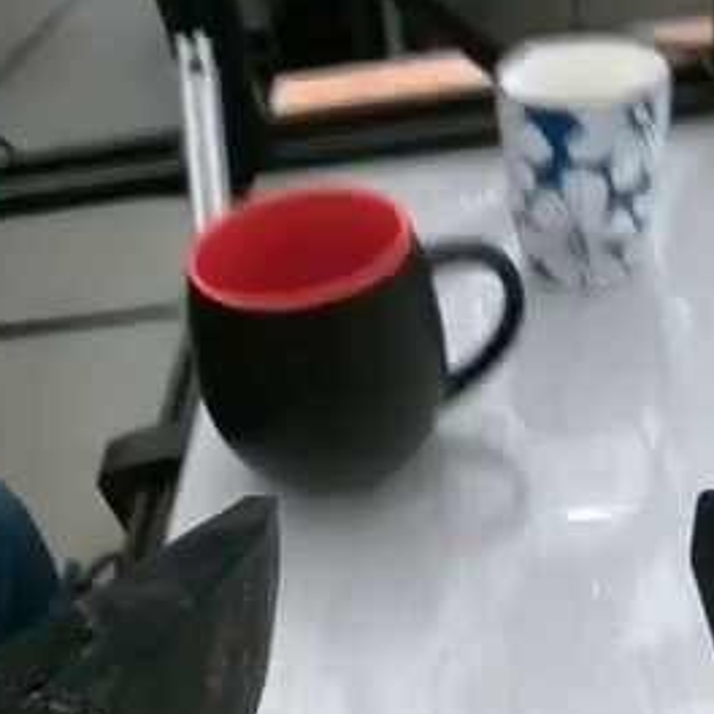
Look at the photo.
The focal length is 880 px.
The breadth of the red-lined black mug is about 11.4 centimetres.
